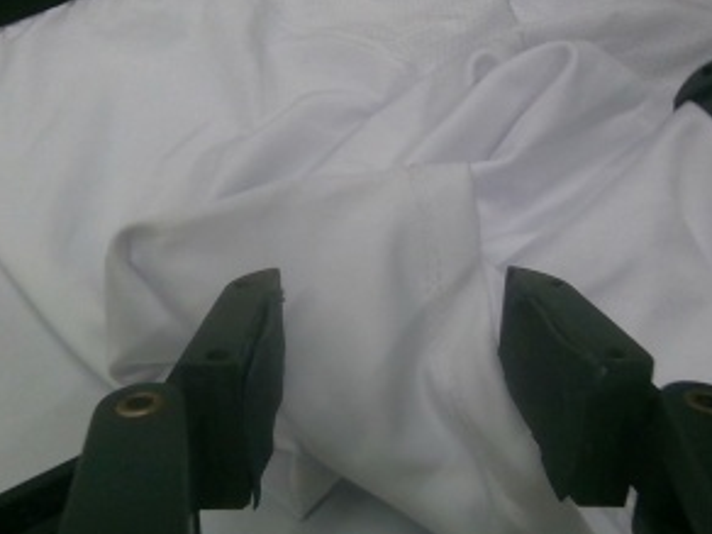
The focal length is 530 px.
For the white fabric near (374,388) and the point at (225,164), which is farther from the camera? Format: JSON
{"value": "point at (225,164)"}
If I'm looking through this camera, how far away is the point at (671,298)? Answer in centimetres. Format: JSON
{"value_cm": 11.6}
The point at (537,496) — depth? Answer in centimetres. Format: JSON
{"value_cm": 9.1}
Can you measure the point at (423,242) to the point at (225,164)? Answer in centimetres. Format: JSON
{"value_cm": 7.9}
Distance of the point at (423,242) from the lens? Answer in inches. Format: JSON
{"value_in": 4.4}
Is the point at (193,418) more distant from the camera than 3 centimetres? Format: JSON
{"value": true}
